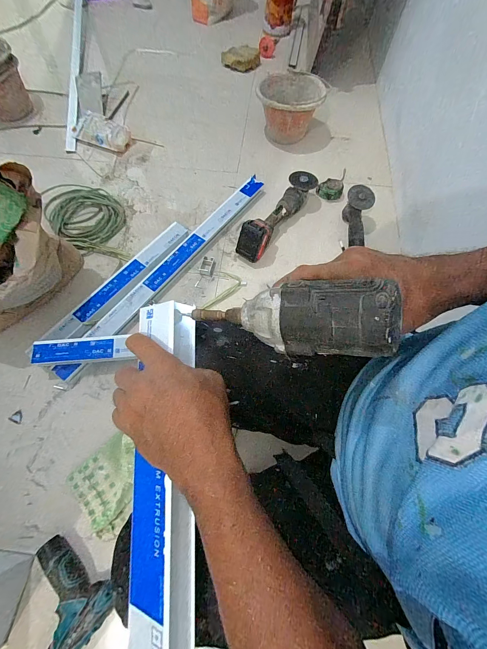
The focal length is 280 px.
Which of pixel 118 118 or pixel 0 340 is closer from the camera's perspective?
pixel 0 340

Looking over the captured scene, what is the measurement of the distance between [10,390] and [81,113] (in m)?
1.127

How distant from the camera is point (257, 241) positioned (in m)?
0.867

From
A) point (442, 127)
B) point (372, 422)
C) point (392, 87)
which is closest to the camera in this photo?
point (372, 422)

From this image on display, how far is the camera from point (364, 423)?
0.959 feet

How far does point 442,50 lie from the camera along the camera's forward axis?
0.758 m

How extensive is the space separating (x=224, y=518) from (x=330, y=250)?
911 millimetres

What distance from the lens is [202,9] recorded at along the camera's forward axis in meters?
1.513

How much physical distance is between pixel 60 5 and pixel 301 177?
6.577ft

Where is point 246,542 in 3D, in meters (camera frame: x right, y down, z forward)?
(0.002, 0.167, 0.213)

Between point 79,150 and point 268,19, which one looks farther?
point 268,19

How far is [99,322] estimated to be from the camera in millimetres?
780

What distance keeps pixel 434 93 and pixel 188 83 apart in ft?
3.770

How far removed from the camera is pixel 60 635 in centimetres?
51.7

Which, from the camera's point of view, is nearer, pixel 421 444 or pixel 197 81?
pixel 421 444

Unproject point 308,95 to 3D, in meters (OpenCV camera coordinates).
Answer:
(0.258, -0.906, 1.104)

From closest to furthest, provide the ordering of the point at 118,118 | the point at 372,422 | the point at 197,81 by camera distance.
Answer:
the point at 372,422, the point at 118,118, the point at 197,81

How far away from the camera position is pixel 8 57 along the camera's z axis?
1056mm

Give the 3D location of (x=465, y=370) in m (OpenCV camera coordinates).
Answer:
(0.165, 0.034, 0.208)

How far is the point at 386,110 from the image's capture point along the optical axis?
1.086 meters

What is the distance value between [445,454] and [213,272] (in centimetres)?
79.6

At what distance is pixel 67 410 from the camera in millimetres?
722

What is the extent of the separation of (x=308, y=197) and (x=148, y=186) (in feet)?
1.970
